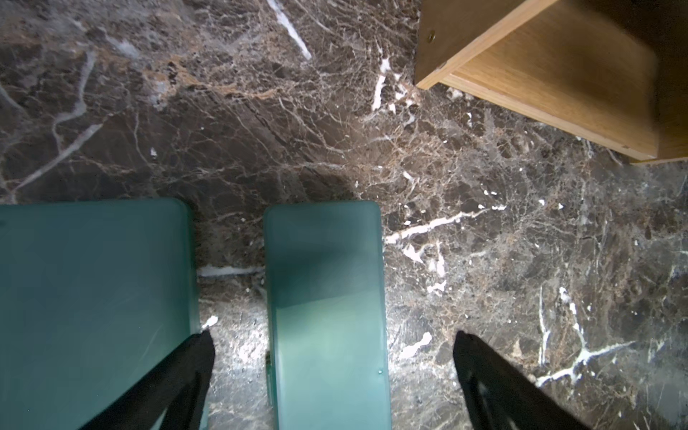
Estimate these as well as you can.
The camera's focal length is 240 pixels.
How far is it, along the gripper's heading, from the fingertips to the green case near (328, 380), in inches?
0.6 in in the pointing direction.

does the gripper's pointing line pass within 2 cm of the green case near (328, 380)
No

